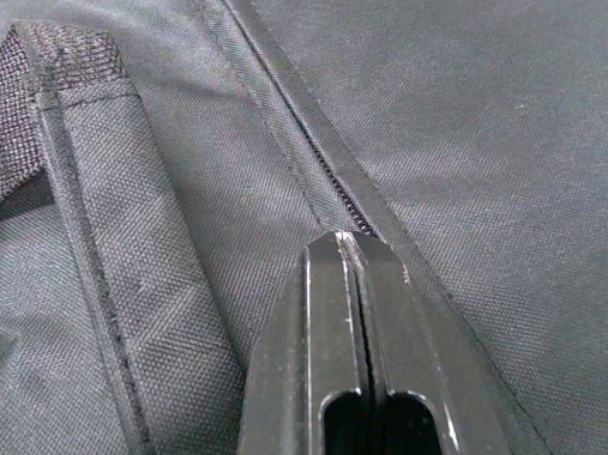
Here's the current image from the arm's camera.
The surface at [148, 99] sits 12.4 centimeters from the camera.
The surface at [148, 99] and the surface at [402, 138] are 6.7 centimeters apart.
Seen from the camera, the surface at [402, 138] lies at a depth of 11.7 centimeters.
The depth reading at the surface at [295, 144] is 11.6 centimeters.
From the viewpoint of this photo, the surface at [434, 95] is 12.4 centimeters away.
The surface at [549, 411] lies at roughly 8.9 centimeters from the camera.
